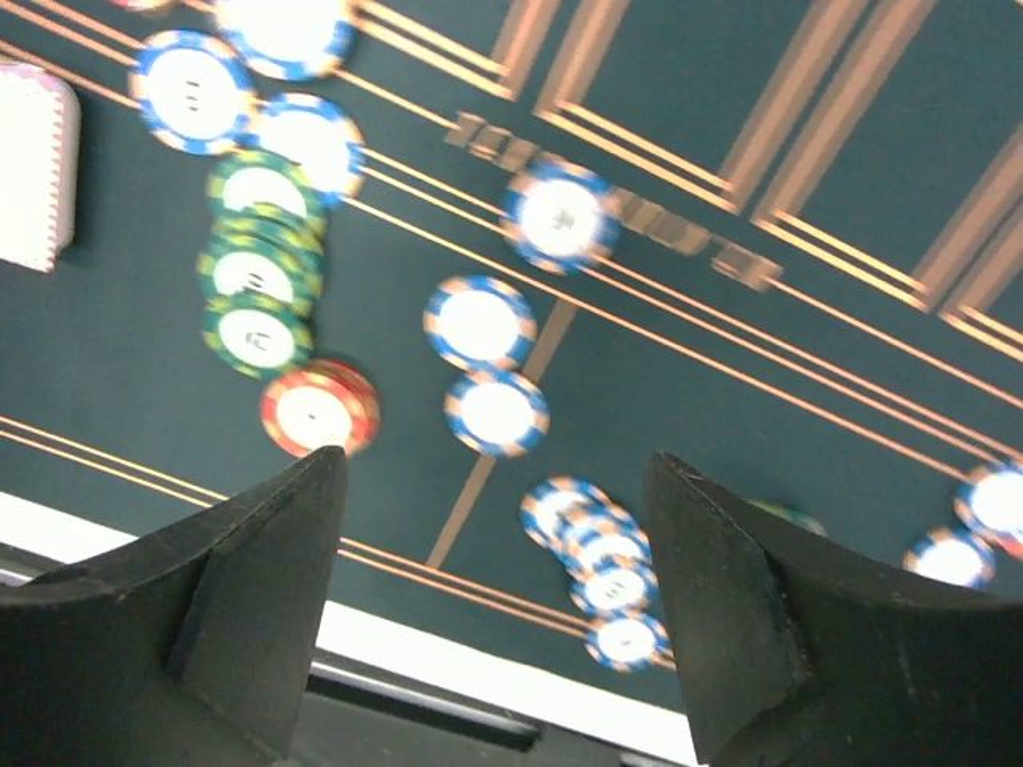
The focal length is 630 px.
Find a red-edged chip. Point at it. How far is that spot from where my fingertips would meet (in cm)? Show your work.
Where the fingertips would meet: at (495, 460), depth ≈ 14.9 cm
Red-edged chip: at (314, 408), depth ≈ 25.1 cm
Ahead = object depth - fingertip depth = 25.1 - 14.9 = 10.2 cm
Right of the fingertips ≈ -7.4 cm
Down from the fingertips ≈ -0.8 cm
Distance = √(ahead² + right² + down²) = √(10.2² + (-7.4)² + (-0.8)²) = 12.6 cm
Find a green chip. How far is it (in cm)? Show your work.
Pixel: (250, 328)
Opposite edges: (207, 310), (306, 359)
Span in pixels = √((306 - 207)² + (359 - 310)²) = 110 px
Real span ≈ 4.1 cm
Depth = focal length × real span / span in pixels = 630 × 4.1 / 110 = 23.5 cm
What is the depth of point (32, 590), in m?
0.063
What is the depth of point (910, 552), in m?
0.305
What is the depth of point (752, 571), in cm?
8.2
